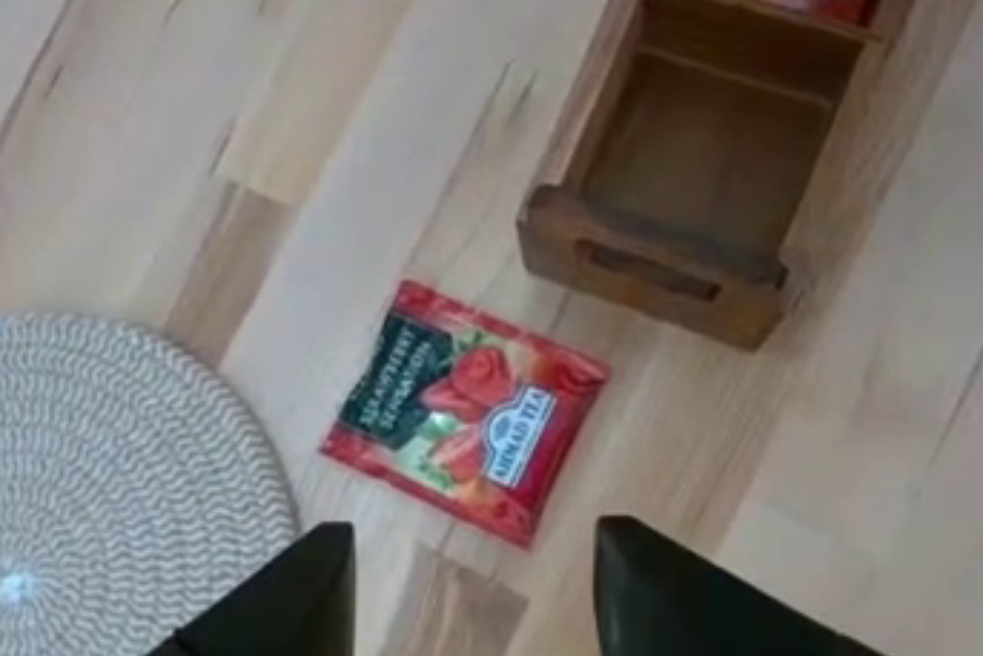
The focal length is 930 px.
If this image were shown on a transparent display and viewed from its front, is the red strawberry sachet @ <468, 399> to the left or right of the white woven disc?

right

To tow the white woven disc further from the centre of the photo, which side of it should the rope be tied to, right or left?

left

